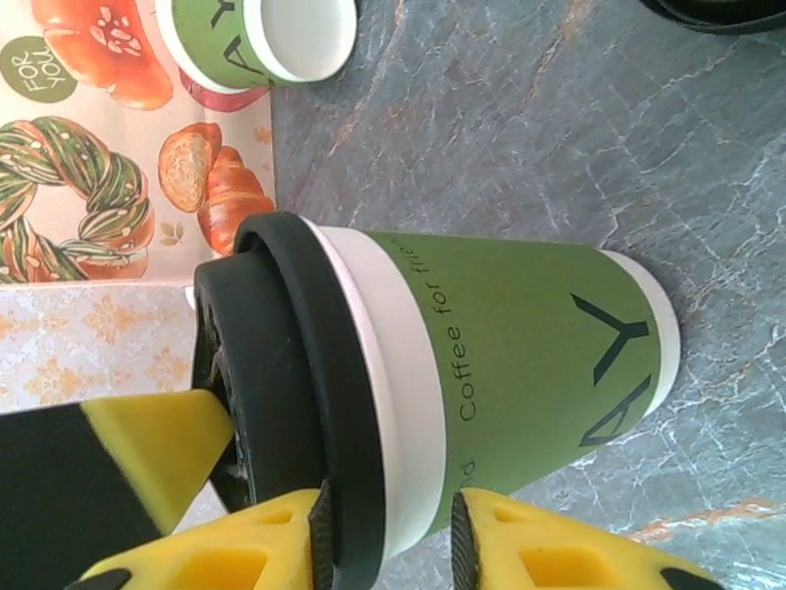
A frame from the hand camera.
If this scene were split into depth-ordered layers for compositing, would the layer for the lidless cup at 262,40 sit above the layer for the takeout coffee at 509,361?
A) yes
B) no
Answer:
B) no
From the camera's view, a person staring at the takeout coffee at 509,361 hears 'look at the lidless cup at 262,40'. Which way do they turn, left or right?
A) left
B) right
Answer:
A) left
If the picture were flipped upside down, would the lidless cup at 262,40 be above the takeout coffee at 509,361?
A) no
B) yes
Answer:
A) no
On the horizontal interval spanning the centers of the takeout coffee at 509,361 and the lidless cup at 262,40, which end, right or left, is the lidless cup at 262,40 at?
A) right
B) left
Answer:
B) left
